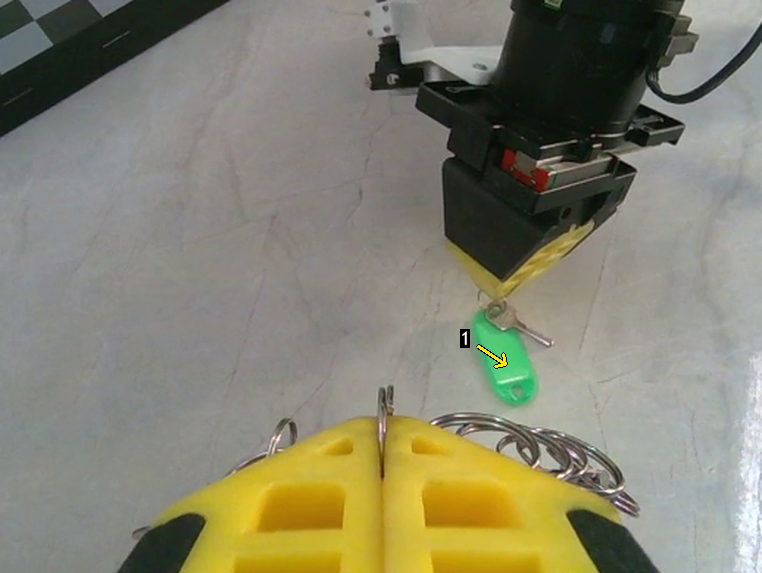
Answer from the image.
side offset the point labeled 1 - 6.0 centimeters to the right
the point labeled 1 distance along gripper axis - 15.2 centimeters
